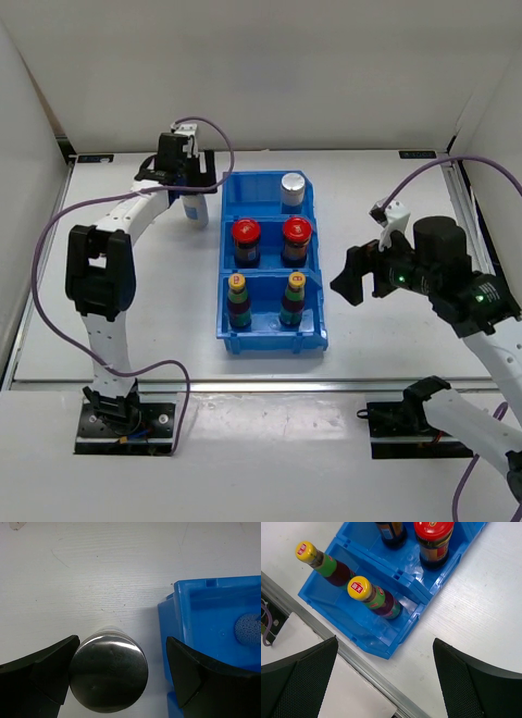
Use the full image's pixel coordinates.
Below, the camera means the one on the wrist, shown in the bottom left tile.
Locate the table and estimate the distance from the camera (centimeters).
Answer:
(122, 571), 26.7 centimeters

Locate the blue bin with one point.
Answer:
(191, 616)

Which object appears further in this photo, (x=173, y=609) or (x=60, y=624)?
(x=60, y=624)

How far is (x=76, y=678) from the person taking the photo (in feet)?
0.36

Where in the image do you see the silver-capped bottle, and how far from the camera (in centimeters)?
(108,679), 11.2 centimeters

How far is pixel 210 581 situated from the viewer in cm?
16.6

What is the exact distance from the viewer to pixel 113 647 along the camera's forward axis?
11.4 centimetres

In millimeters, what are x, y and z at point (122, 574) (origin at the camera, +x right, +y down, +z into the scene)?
(-8, -78, 267)

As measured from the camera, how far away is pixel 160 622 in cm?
26.2

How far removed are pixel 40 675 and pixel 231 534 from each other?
0.37m

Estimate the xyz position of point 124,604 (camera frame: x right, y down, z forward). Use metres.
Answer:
(-0.005, -0.028, 0.267)

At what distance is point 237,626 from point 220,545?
5.92 inches

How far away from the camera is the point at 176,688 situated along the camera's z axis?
0.12m

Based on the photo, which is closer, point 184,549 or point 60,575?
point 60,575

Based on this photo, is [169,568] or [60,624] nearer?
[60,624]

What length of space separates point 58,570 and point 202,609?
25.2 centimetres

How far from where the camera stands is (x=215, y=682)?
0.07 m

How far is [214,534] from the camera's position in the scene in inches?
11.27

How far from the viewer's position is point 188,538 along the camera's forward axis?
0.28 metres

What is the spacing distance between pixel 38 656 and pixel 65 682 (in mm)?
38
